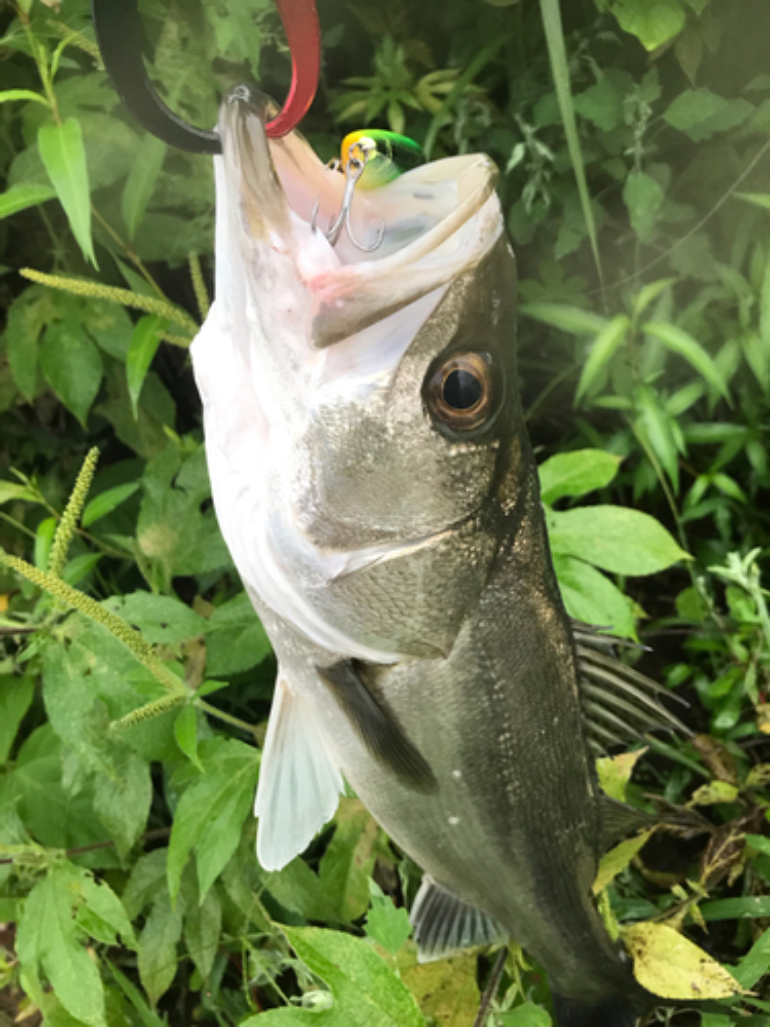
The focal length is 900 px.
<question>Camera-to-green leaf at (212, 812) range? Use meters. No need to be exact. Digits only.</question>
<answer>0.40</answer>
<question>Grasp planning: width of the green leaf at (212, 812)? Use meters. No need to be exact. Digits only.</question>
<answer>0.03</answer>
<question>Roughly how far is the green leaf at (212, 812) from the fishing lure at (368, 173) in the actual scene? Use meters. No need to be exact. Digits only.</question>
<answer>0.28</answer>
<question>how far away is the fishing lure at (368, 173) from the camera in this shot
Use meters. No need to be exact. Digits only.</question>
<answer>0.25</answer>
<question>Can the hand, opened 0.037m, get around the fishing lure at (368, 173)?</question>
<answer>yes</answer>
